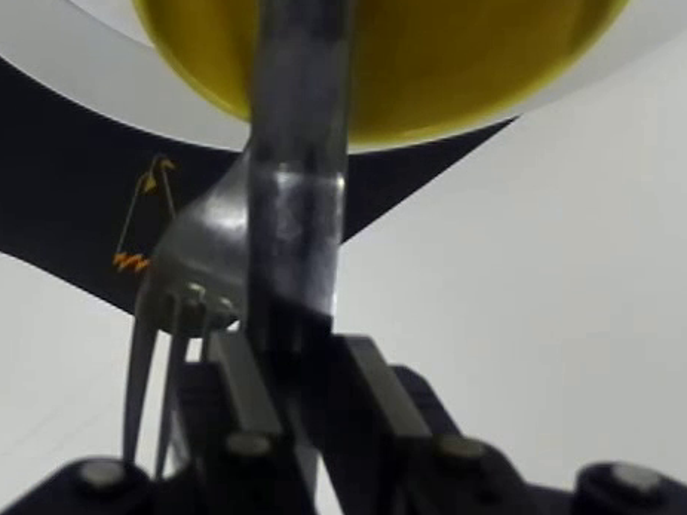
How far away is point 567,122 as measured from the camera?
1.136 feet

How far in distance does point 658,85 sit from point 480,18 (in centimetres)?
14.4

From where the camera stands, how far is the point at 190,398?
14.3cm

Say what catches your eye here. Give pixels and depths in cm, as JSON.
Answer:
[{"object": "long silver metal knife", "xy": [303, 73], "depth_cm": 15.6}]

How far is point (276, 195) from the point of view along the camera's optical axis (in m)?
0.159

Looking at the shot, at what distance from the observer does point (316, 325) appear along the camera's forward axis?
167 millimetres

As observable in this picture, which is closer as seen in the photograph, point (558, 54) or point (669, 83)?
point (558, 54)

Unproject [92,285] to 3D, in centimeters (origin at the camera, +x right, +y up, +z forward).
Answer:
(-10.0, -1.1, 39.9)

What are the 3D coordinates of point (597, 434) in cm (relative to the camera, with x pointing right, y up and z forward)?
(10.7, -7.8, 48.6)

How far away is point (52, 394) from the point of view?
461 mm

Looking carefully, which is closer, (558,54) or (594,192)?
(558,54)

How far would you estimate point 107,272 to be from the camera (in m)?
0.393

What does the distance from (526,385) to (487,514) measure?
34.6cm

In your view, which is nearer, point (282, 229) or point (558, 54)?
point (282, 229)

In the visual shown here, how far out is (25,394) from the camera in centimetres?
46.1

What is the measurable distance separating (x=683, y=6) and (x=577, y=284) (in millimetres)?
140

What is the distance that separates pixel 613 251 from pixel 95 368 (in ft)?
0.707

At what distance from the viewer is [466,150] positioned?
1.161ft
